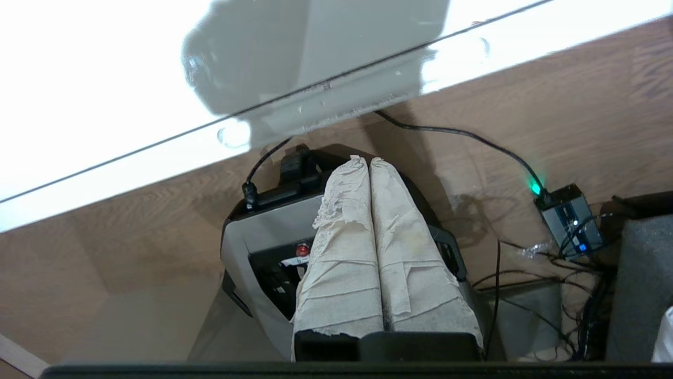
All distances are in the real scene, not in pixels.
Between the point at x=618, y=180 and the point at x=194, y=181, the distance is 110 cm.
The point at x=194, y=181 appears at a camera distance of 97 cm.
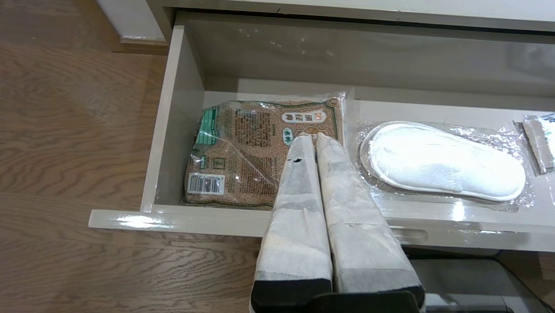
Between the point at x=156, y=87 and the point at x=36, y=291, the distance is 69 cm.
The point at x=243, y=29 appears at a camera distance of 46 cm.
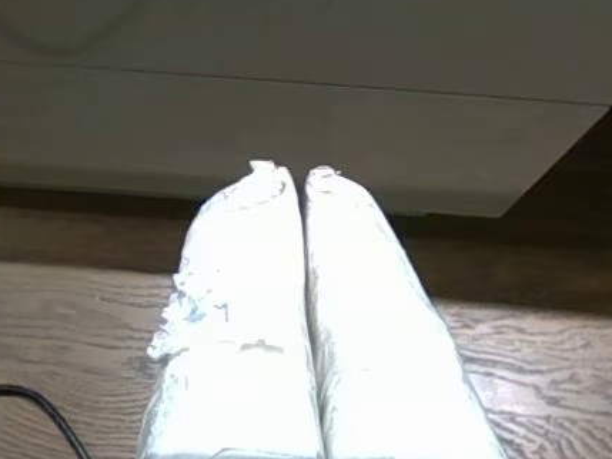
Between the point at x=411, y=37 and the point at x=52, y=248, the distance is 52 cm.
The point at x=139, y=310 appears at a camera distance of 91 cm.
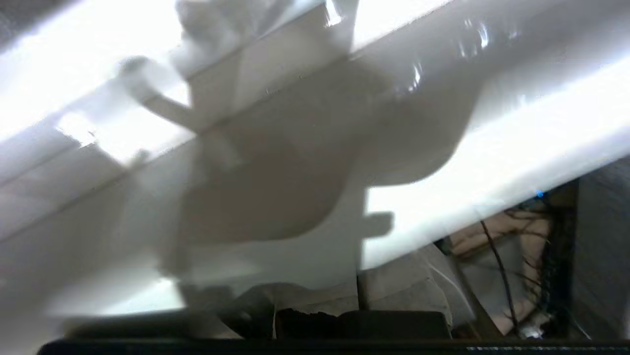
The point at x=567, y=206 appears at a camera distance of 78 cm.
